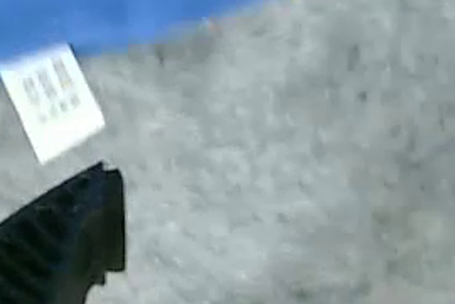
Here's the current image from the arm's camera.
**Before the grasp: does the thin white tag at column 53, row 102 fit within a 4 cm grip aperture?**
Yep.

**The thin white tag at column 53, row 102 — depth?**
17.3 cm.

